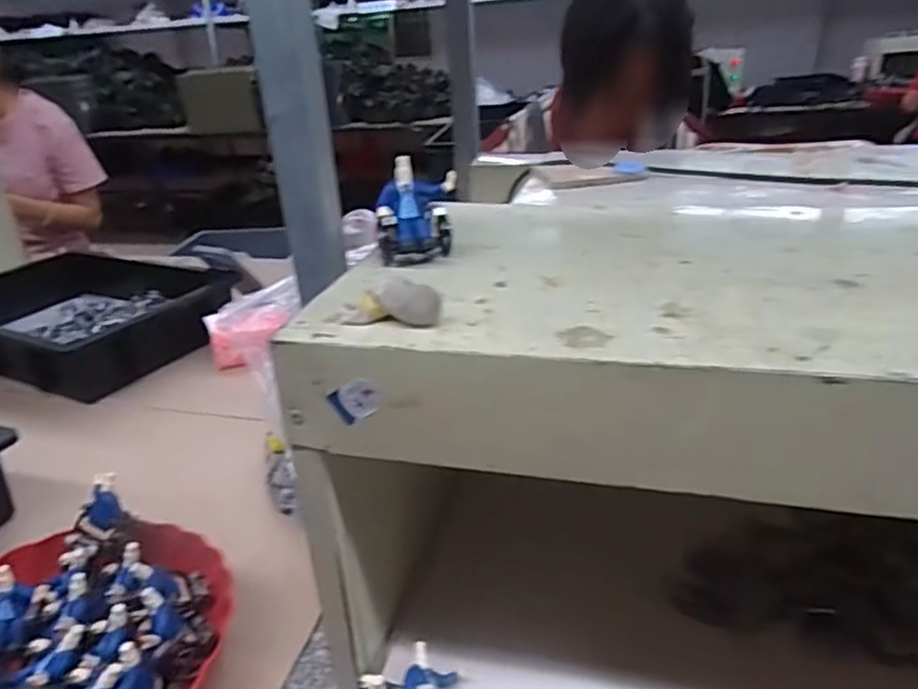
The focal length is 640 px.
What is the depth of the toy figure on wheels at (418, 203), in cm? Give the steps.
Opposite edges: (408, 154), (408, 263)
Actual size ≈ 7.0 cm
Size in the image = 263 − 154 = 109 px
Depth = focal length × actual size ÷ size in the image = 640 × 7.0 ÷ 109 = 41.1 cm
